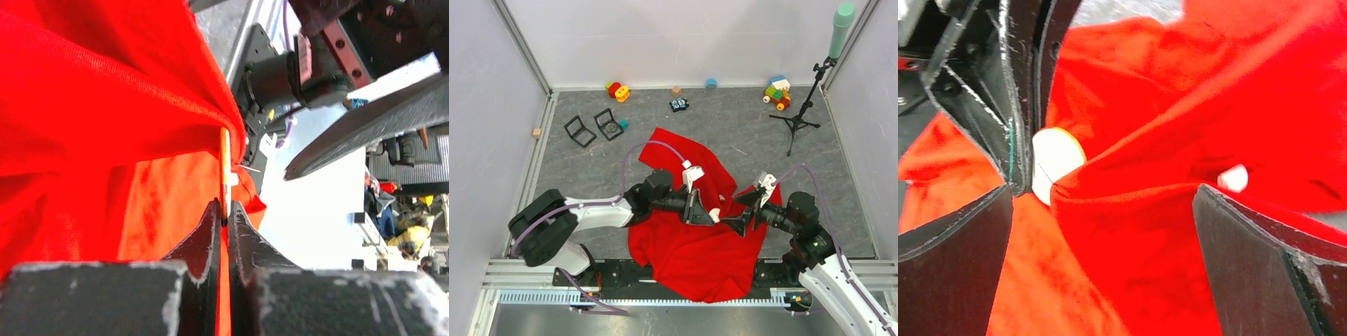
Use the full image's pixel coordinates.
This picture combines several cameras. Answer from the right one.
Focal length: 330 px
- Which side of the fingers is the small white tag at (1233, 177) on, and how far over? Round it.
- The left-right offset of the small white tag at (1233, 177) with respect to the end effector is 10 centimetres to the right.
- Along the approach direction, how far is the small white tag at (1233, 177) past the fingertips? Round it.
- Depth-wise, along the approach, the small white tag at (1233, 177) lies in front of the fingers by 6 centimetres.
